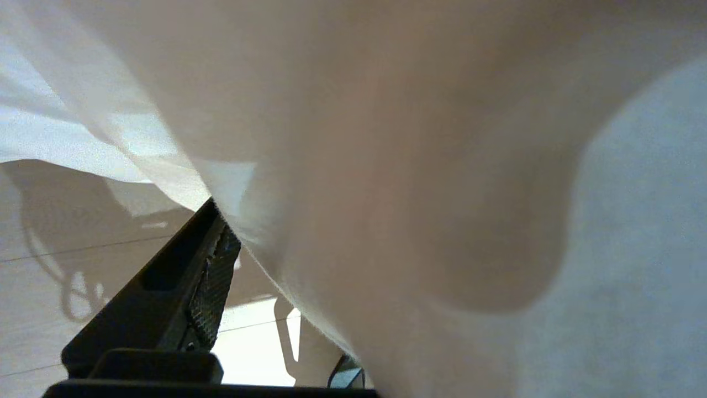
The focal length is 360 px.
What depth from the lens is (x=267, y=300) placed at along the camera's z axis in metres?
0.697

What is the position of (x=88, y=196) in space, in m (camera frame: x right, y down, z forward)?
(-0.467, -0.012, 0.630)

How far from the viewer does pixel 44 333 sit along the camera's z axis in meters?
0.629

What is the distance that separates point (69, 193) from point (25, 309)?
8.49 inches

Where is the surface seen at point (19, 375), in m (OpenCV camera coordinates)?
(-0.583, 0.302, 0.626)

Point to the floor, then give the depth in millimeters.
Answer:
(83,249), 633 millimeters

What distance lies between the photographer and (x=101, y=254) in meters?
0.640

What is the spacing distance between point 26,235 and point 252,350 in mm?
442

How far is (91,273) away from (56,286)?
0.061 m

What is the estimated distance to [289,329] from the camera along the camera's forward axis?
27.84 inches

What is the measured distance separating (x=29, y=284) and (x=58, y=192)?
0.168 metres

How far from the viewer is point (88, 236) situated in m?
0.634

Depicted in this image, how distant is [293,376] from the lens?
71.5 centimetres

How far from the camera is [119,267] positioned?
2.120 feet

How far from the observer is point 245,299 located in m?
0.689
